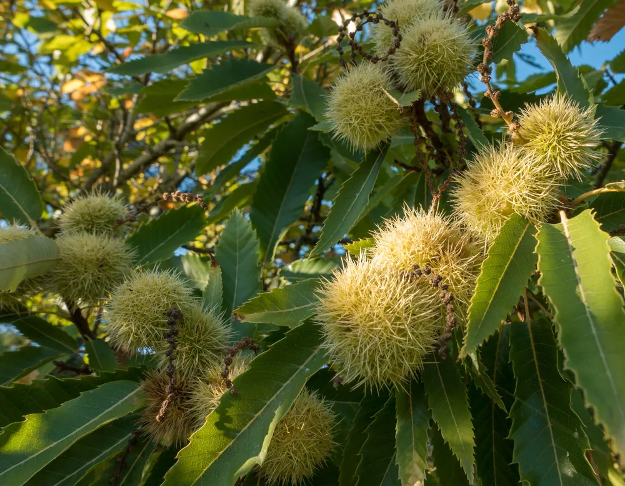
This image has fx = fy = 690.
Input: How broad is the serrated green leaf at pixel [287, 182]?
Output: 1.8 in wide.
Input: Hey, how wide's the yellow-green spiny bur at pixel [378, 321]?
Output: It's about 2.8 in across.
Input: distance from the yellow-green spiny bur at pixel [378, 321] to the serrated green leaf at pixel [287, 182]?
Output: Best guess: 11.3 in.
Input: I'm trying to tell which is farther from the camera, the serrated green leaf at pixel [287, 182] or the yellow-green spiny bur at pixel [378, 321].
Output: Farther: the serrated green leaf
